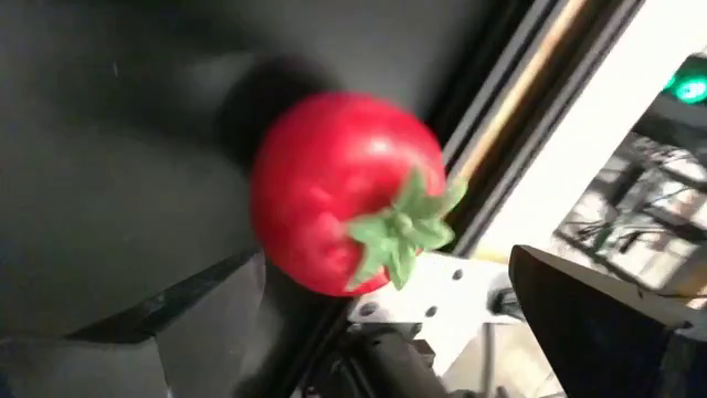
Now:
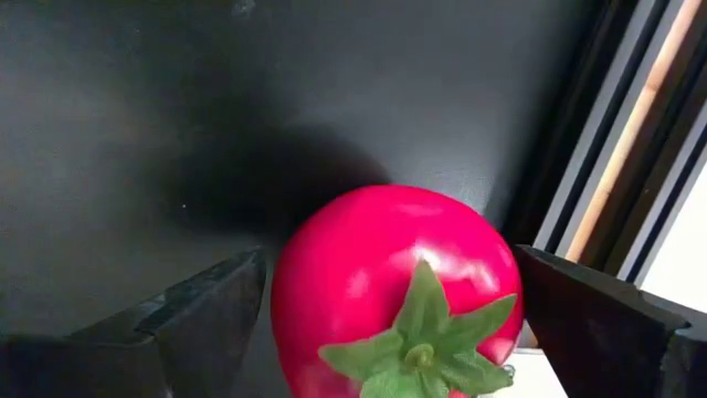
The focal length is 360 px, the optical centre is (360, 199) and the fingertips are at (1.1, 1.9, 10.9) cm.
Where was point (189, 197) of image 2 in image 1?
[124, 62]
